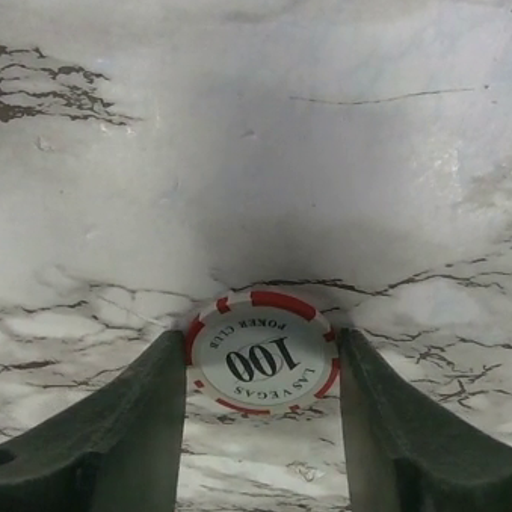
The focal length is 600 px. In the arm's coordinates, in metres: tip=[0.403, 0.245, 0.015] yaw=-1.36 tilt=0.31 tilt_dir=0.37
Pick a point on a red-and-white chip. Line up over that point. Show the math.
Red-and-white chip: at (260, 348)
Going straight down, the gripper lands at: (265, 342)
Offset right in the picture ≈ -0.001 m
Offset up in the picture ≈ 0.002 m
Picture right, in the arm's axes = (cos(yaw), sin(yaw)) = (cos(-1.36), sin(-1.36)) = (0.209, -0.978)
Picture up, in the arm's axes = (-sin(yaw), cos(yaw)) = (0.978, 0.209)
Move = offset right * picture right + offset up * picture up = -0.001 * (0.209, -0.978) + 0.002 * (0.978, 0.209) = (0.002, 0.001) m
Goal = tip + move = (0.403, 0.245) + (0.002, 0.001) = (0.405, 0.246) m
Length of the move = sqrt(0.002^2 + 0.001^2) = 0.002 m
Lined up to begin with (within 0.02 m)? 0.002 < 0.02, so yes
